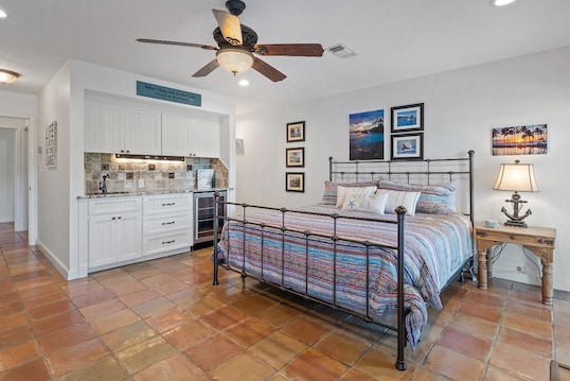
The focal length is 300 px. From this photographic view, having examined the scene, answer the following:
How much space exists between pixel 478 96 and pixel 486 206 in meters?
1.34

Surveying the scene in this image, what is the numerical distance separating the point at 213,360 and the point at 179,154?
11.2 ft

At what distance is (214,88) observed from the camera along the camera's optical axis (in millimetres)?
4651

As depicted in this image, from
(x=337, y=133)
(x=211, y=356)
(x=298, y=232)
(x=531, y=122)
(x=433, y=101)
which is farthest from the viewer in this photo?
(x=337, y=133)

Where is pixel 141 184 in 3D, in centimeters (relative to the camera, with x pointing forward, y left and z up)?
(472, 225, 11)

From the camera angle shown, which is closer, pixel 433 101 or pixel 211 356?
pixel 211 356

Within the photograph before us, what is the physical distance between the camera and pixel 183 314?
270 centimetres

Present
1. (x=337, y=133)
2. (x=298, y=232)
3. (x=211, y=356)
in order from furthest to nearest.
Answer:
(x=337, y=133)
(x=298, y=232)
(x=211, y=356)

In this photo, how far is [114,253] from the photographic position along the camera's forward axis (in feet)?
12.9

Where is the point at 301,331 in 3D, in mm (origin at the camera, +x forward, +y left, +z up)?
(2419, -132, -1110)

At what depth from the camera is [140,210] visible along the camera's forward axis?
4131 mm

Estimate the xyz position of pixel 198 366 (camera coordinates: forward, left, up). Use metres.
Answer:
(2.01, 0.56, -1.14)

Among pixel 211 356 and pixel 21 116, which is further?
pixel 21 116

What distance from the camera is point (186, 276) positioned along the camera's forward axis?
3646mm

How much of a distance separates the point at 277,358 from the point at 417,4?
2.81 meters

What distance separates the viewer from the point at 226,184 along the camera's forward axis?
5340mm

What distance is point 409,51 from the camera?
3180 mm

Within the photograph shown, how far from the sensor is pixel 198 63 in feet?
11.6

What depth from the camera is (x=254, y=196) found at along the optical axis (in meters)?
6.39

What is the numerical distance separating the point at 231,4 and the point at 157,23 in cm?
78

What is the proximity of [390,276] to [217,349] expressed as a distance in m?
1.32

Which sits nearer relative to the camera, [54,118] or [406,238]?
[406,238]

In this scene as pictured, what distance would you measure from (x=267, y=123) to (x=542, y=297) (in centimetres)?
487
